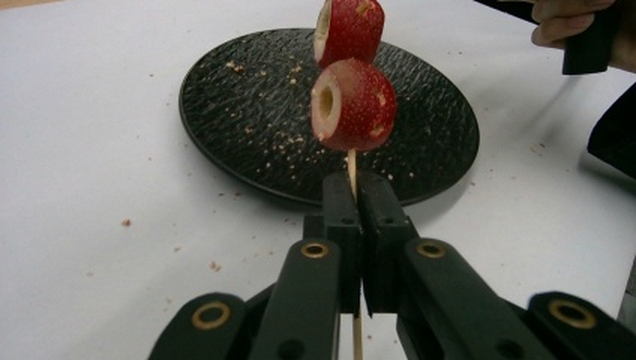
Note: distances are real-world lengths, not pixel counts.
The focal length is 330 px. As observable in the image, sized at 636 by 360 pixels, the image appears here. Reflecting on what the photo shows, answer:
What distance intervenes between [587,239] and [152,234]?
0.836 ft

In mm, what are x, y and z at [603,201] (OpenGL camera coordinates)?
(200, -16, -225)

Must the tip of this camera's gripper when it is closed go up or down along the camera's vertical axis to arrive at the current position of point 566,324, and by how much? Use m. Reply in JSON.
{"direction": "down", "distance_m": 0.017}

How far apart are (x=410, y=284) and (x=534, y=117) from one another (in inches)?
11.62

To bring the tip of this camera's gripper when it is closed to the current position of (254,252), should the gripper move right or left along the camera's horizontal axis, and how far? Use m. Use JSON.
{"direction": "left", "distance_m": 0.043}

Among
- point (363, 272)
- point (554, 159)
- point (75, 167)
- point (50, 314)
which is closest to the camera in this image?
point (363, 272)

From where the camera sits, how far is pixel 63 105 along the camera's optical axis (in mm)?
225

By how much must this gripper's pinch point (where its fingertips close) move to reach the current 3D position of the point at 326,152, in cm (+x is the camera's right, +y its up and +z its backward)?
(-0.5, 2.4, -9.7)

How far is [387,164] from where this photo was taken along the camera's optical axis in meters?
0.206

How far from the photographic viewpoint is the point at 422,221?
0.193 metres

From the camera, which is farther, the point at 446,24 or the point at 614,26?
the point at 446,24

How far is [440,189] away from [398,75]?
0.136m

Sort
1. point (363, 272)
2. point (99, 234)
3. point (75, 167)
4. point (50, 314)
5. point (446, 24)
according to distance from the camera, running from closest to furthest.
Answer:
point (363, 272), point (50, 314), point (99, 234), point (75, 167), point (446, 24)

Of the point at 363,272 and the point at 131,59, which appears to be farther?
the point at 131,59

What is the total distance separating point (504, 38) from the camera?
0.410 meters

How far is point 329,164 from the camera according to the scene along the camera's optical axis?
0.201 meters

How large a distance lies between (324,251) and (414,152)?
162 mm

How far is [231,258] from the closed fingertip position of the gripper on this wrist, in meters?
0.081

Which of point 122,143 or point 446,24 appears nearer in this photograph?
point 122,143

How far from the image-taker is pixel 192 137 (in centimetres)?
18.5

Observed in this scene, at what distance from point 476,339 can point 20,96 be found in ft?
0.991

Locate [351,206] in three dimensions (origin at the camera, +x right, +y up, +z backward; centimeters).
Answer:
(0.9, -0.7, -8.5)

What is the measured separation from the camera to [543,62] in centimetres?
37.4

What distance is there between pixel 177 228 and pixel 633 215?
0.959 ft

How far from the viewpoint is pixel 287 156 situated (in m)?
0.199

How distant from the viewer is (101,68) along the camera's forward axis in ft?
0.854

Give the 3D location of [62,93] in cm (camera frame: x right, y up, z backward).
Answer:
(-18.4, 6.2, -23.3)
